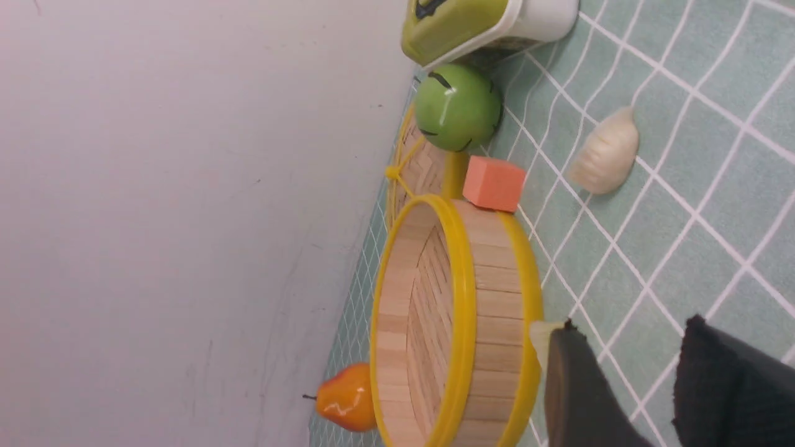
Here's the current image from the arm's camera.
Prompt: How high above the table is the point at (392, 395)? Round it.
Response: 2 inches.

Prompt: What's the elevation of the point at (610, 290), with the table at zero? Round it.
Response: 0 inches.

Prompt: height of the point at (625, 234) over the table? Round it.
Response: 0 inches.

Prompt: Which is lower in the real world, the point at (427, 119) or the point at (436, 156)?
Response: The point at (436, 156).

